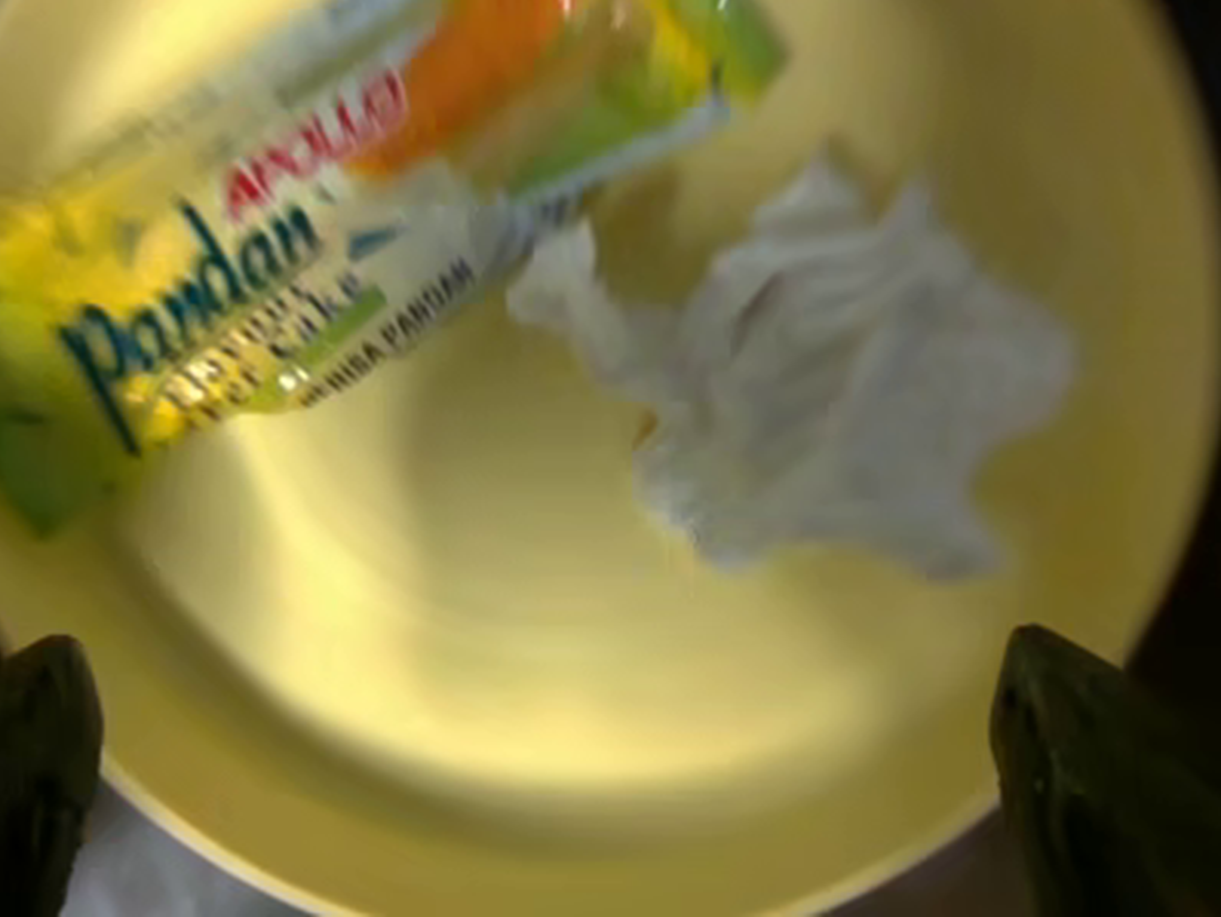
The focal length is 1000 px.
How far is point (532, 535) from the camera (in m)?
0.155
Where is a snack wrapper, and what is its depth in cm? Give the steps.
Position in the image: (197, 283)
Opposite edges: (242, 58), (421, 336)
Apparent size = sqrt((421 - 242)^2 + (336 - 58)^2) = 331 px
Actual size ≈ 5.0 cm
Depth = focal length * actual size / apparent size = 1000 * 5.0 / 331 = 15.1 cm
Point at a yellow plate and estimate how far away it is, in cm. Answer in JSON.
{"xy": [461, 713], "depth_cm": 15.3}
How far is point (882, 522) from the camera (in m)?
0.148
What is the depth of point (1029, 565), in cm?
14.4
